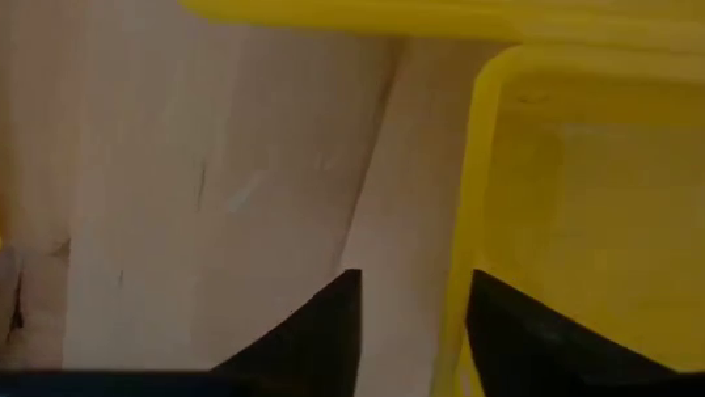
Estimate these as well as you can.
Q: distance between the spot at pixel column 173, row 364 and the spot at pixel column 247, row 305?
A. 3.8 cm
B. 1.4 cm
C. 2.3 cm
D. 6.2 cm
A
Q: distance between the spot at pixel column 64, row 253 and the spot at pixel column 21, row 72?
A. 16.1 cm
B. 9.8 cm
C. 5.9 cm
C
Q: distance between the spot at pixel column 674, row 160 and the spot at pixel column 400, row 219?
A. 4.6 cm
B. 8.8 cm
B
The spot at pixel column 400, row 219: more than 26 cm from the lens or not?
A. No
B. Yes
A
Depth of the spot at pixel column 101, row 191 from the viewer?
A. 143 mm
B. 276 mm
A
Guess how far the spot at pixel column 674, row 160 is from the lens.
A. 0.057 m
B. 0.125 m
B
